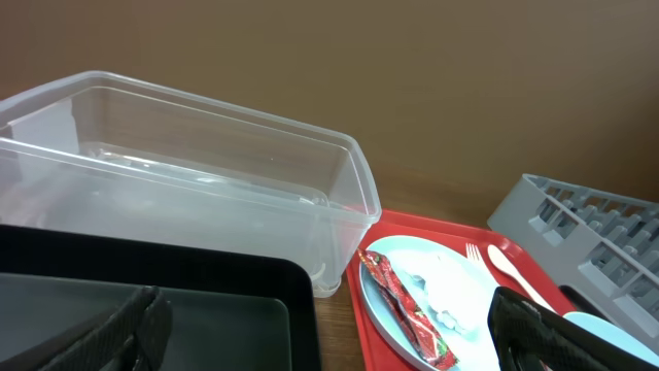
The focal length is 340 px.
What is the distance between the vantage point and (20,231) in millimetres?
238

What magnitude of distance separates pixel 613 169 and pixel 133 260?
940 millimetres

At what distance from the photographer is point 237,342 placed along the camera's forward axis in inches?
10.18

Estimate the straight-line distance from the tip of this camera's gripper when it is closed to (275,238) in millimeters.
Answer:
190

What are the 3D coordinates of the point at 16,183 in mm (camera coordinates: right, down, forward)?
(-225, -2, 237)

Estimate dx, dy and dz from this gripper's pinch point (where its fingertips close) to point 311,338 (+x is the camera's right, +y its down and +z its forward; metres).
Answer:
(-0.013, 0.080, 0.153)

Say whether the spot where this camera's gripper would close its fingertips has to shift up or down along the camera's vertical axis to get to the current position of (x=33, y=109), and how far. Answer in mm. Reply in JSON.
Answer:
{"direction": "up", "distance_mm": 100}

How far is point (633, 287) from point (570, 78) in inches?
16.38

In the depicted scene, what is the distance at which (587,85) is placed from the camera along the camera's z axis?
0.63 meters

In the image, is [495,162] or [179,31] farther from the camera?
[495,162]

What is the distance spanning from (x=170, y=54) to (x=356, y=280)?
0.44 meters

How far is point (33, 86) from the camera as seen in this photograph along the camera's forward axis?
0.50 m

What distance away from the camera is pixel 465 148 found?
67.0 centimetres

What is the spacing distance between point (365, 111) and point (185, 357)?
1.561 feet

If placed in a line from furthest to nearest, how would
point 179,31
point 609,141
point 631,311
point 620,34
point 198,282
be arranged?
point 609,141 → point 620,34 → point 179,31 → point 631,311 → point 198,282

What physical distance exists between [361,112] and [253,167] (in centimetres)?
25.1

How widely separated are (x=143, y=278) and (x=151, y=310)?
0.22 meters

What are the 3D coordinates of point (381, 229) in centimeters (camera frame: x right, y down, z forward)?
(7.0, 5.8, 45.5)

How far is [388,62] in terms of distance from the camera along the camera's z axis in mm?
561

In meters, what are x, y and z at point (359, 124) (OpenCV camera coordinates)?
(0.055, -0.114, 0.612)

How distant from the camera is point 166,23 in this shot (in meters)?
0.49

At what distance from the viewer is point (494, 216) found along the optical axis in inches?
22.25

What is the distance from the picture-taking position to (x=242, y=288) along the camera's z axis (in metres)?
0.29

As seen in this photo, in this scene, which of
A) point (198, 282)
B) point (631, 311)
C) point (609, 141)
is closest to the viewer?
point (198, 282)

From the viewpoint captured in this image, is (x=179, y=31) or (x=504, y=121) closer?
(x=179, y=31)

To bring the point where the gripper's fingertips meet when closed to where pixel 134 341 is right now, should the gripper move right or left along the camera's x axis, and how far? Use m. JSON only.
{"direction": "left", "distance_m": 0.046}

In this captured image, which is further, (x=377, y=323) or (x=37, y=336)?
(x=377, y=323)
